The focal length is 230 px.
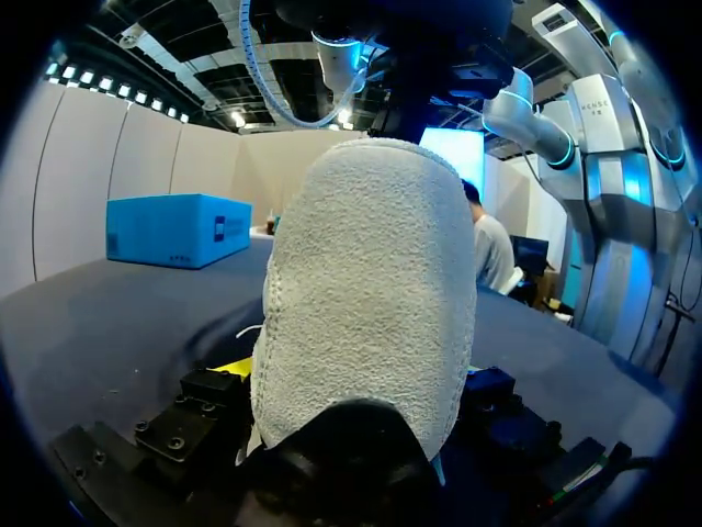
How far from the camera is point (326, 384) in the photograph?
0.049m

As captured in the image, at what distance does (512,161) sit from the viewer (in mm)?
2904

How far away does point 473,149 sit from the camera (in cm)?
156.5

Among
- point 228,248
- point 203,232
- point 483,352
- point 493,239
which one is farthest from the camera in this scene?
point 493,239

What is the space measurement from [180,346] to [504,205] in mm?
2964

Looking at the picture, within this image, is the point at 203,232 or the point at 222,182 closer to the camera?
the point at 203,232

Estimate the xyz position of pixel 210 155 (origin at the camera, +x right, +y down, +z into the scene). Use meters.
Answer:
(-1.576, -1.289, 2.059)

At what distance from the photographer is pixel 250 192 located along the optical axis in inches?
95.37

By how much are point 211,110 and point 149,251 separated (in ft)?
20.265

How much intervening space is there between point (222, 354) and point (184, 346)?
3.6cm

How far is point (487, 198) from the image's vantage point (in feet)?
6.945

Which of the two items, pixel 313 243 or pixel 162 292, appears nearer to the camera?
pixel 313 243

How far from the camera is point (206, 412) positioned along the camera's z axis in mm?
49

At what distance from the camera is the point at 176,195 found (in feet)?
1.074

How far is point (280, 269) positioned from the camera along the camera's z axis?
0.199ft

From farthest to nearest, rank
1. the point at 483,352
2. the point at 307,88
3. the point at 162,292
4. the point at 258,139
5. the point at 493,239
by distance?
the point at 307,88 → the point at 258,139 → the point at 493,239 → the point at 162,292 → the point at 483,352

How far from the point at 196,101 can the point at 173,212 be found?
6.089 m

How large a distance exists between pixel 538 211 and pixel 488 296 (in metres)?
3.060

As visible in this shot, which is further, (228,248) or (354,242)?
(228,248)

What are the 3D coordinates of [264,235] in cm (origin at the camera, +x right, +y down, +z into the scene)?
(-65.8, -26.3, 172.4)

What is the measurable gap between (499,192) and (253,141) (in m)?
2.942

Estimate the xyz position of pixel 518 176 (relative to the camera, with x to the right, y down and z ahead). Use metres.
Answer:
(2.172, -1.191, 2.217)

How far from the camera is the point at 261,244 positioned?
0.805 meters
